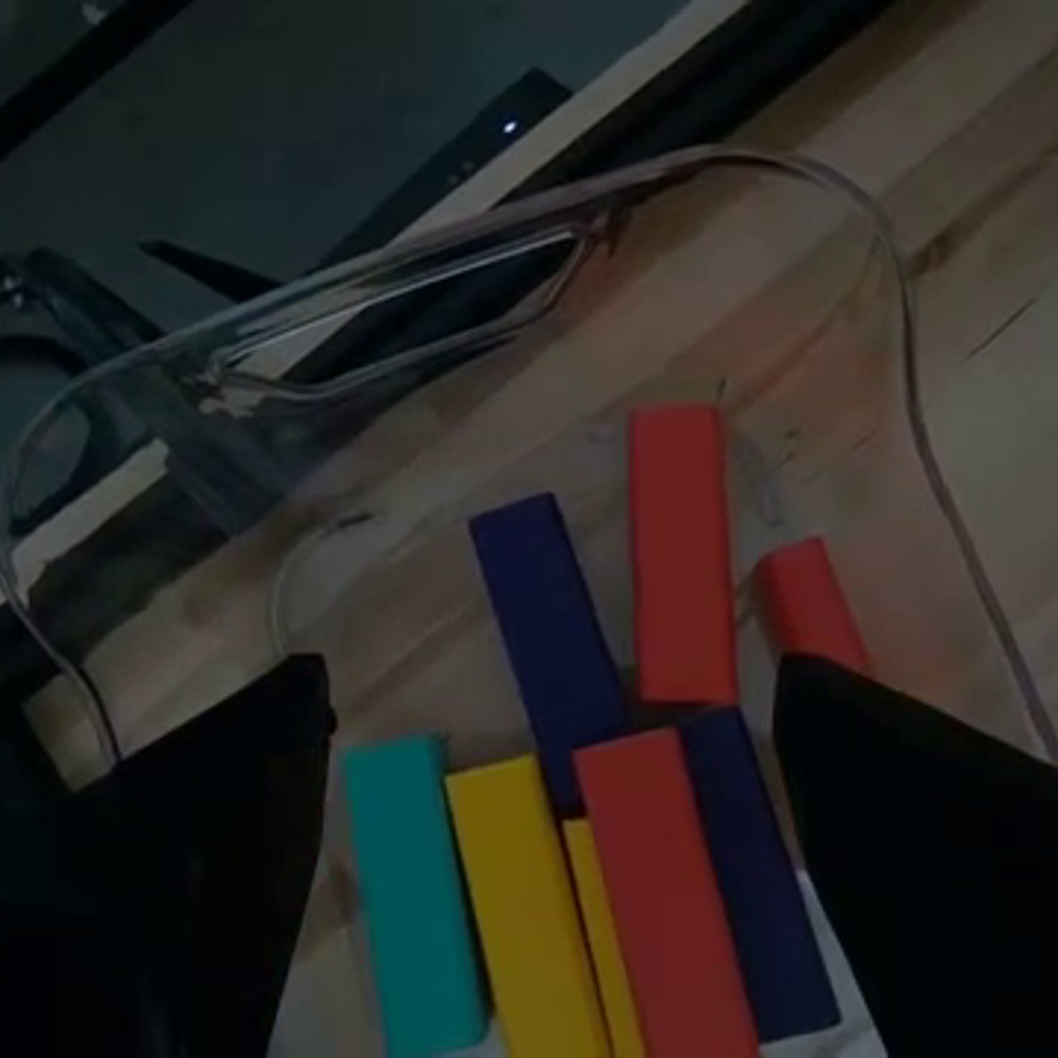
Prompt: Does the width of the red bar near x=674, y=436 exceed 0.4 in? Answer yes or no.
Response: Yes.

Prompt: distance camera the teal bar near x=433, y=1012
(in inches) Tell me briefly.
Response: 9.0 in from the camera.

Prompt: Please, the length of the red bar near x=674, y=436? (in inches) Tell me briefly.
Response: Around 3.0 in, longest side.

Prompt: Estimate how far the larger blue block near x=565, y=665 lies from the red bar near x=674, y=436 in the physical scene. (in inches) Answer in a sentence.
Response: My estimate is 2.6 in.

